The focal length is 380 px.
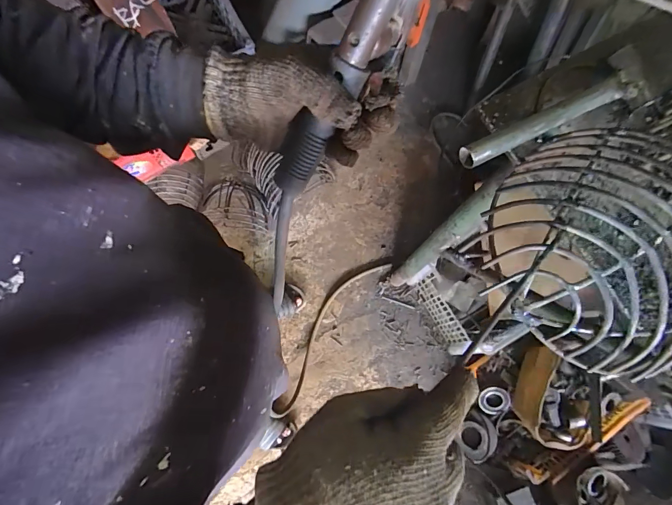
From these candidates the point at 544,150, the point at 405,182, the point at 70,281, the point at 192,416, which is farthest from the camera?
the point at 405,182

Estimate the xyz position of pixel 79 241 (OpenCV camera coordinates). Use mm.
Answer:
(-135, -6, 197)

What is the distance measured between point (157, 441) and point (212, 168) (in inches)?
49.49

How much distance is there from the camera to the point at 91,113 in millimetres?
295

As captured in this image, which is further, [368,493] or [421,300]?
[421,300]

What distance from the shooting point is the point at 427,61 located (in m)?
1.715

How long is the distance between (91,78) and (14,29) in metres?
0.051

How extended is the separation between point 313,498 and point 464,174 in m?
1.398

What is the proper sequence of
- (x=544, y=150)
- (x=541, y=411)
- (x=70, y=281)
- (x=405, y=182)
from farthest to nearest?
(x=405, y=182) → (x=541, y=411) → (x=544, y=150) → (x=70, y=281)

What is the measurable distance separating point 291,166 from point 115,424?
0.237 meters

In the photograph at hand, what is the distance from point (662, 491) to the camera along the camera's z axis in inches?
43.81

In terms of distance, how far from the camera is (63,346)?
0.169 m

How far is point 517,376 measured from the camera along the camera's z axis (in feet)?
3.642

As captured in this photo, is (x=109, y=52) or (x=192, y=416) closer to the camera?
(x=192, y=416)

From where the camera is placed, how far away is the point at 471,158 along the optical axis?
1.260 feet

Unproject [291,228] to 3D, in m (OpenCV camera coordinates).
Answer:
(-0.158, -0.083, 1.316)

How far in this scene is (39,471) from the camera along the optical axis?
0.163 metres

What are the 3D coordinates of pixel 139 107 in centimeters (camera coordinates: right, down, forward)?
(-15.8, -11.6, 30.2)

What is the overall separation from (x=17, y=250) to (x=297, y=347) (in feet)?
3.575

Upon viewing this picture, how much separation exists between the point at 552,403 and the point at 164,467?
3.598 feet

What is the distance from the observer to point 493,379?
3.710ft

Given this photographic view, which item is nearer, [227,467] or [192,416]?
[192,416]

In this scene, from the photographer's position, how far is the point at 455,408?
0.210 m
